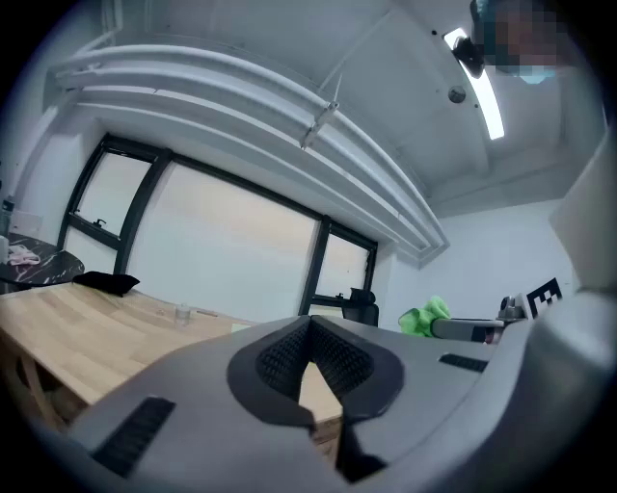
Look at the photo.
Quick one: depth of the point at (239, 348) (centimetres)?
6.2 cm from the camera.
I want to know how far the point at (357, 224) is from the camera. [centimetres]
152.4 cm or so.
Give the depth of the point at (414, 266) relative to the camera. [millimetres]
Estimated at 2016 mm.
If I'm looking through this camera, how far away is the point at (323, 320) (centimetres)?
Close to 9.9 cm.
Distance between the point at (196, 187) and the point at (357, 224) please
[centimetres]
Roughly 158.7 cm.
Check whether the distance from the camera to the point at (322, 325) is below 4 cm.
no
